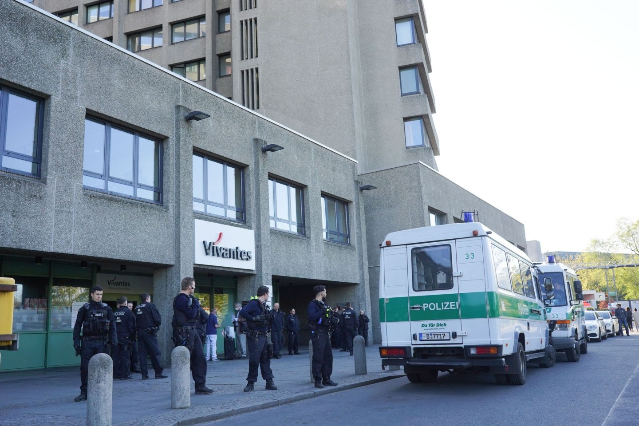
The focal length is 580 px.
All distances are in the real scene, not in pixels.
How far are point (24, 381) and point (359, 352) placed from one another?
23.1ft

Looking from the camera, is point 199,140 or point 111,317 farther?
point 199,140

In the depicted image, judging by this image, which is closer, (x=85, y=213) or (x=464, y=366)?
(x=464, y=366)

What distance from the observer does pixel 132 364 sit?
46.8 feet

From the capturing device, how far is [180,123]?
16047 millimetres

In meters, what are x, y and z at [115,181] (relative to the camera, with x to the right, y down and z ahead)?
(-5.12, -0.78, 14.45)

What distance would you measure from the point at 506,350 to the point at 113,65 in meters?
11.2

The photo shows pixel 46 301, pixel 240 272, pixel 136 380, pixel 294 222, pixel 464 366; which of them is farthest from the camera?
pixel 294 222

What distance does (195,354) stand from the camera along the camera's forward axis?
9.70 metres

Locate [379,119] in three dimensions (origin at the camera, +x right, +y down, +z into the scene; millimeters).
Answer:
(3427, -5349, 32906)

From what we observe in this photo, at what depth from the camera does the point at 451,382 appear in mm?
10961

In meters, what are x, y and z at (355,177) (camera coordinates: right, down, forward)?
(1.58, -1.56, 25.23)

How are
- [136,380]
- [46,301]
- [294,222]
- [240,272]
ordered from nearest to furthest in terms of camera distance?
[136,380], [46,301], [240,272], [294,222]

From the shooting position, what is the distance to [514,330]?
407 inches

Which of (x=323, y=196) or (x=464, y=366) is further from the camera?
(x=323, y=196)

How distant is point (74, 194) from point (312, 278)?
33.7 ft

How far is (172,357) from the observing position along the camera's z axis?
825 cm

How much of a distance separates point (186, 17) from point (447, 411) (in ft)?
105

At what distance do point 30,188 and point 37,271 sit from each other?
147 inches

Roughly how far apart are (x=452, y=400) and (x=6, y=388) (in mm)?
8187

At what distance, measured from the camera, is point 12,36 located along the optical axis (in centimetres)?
1205

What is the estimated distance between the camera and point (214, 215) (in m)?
17.5

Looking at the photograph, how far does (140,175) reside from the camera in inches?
600
